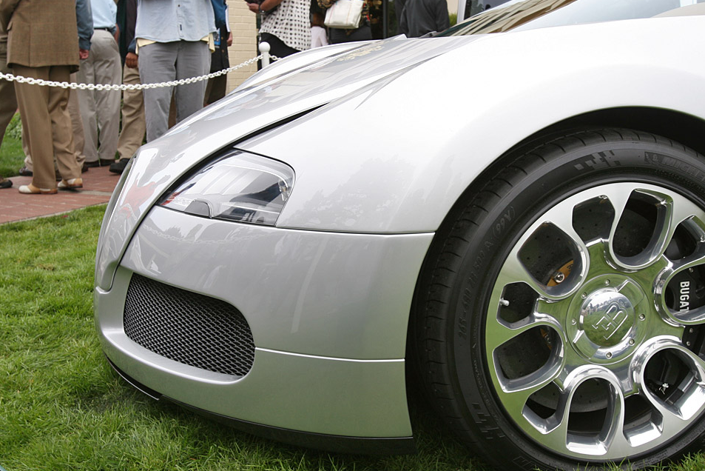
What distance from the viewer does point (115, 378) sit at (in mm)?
2146

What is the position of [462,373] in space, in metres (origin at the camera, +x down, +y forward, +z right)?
(0.31, 1.48, 0.24)

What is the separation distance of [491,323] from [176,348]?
78 cm

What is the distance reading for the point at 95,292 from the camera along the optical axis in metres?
1.85

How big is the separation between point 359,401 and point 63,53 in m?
4.62

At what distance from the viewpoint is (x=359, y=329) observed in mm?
1419

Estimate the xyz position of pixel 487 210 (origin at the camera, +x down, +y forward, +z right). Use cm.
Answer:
(-5, 147, 30)

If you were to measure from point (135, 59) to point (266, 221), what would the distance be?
18.5ft

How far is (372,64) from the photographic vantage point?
1.88 metres

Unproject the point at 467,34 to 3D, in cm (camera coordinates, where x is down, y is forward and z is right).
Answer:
(-65, 214, 37)

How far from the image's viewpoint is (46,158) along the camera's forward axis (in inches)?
208

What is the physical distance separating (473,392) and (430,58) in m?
0.82

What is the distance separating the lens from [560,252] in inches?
62.6

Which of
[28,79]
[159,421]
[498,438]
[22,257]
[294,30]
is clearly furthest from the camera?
[294,30]

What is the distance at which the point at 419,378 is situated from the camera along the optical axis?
1.59m

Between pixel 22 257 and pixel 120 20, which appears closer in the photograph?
pixel 22 257

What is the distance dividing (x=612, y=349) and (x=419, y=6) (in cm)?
570

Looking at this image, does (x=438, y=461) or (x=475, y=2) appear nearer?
(x=438, y=461)

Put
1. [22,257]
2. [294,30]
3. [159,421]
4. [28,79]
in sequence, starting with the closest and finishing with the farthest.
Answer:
[159,421] → [22,257] → [28,79] → [294,30]

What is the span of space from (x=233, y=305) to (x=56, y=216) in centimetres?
357

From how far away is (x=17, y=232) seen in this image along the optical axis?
13.7 ft

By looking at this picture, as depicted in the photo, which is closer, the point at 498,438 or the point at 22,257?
the point at 498,438

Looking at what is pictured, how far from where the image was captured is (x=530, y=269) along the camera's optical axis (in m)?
1.58
